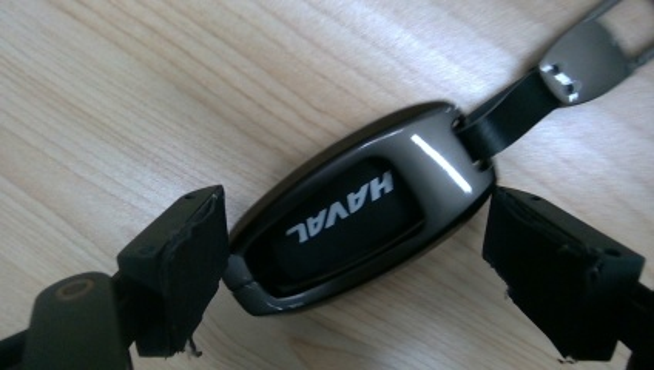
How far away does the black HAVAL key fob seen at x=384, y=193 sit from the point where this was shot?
The black HAVAL key fob seen at x=384, y=193 has a depth from the camera of 3.9 inches.
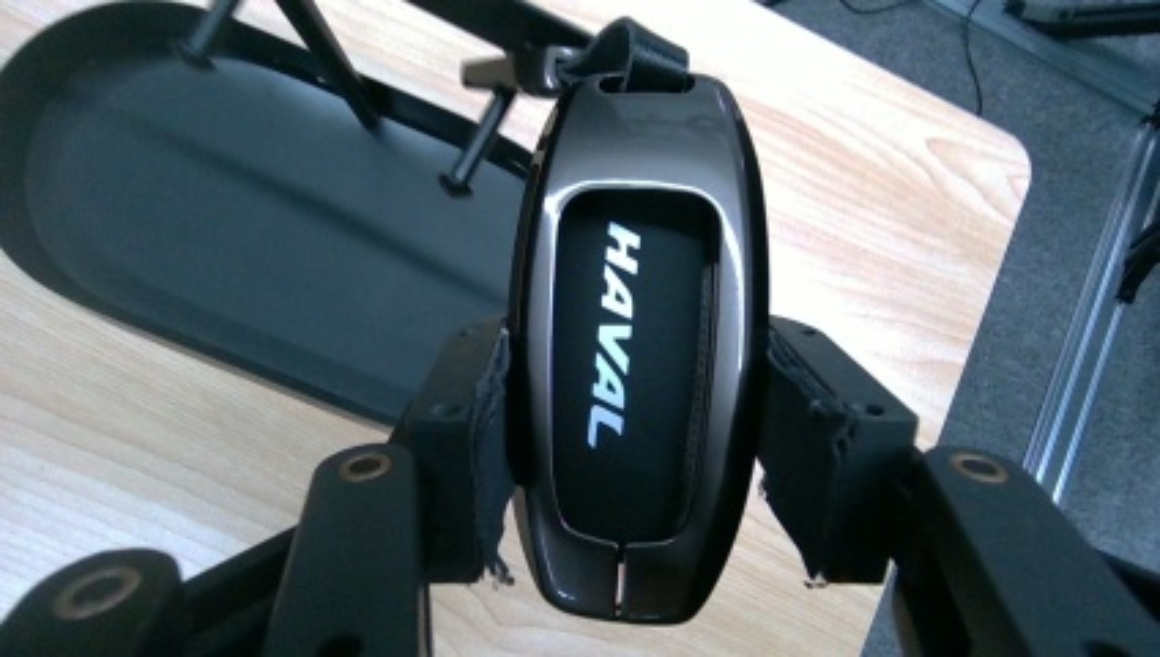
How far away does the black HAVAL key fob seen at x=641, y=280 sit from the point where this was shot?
The black HAVAL key fob seen at x=641, y=280 has a depth from the camera of 3.6 inches.
